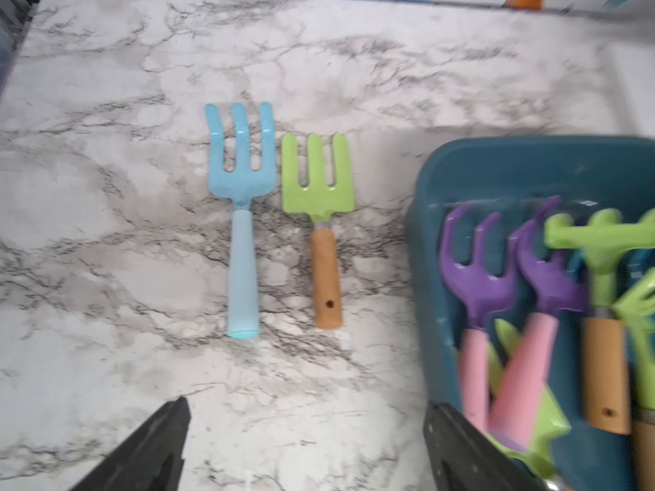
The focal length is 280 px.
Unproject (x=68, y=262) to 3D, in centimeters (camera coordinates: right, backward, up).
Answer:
(-22.7, -22.9, -1.4)

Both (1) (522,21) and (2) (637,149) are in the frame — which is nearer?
(2) (637,149)

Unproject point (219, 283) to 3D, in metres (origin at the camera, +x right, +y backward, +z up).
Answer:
(-0.095, -0.241, -0.031)

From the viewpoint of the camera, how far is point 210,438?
206 mm

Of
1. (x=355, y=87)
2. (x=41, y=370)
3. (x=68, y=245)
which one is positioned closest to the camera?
(x=41, y=370)

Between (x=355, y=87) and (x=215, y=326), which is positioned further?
(x=355, y=87)

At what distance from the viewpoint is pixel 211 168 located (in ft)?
0.867

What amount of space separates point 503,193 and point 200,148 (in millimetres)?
297

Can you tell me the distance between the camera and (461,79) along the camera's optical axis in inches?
13.55

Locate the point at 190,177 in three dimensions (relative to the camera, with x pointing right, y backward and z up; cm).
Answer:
(-13.4, -26.6, 6.1)

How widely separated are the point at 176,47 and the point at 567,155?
0.396m

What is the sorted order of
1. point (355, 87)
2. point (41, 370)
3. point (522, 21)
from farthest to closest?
point (522, 21) → point (355, 87) → point (41, 370)

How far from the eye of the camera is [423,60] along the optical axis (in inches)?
13.67

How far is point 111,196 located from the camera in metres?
0.251

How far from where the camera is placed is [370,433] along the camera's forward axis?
0.221m

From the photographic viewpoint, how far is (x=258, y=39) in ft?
1.074

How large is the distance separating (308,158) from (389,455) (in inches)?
9.83

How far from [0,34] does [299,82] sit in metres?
0.378

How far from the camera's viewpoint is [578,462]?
0.764ft

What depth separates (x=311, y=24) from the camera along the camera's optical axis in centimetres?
34.4

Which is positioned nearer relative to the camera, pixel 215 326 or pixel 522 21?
pixel 215 326

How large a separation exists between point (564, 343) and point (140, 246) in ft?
1.247

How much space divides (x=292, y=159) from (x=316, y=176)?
0.098 feet
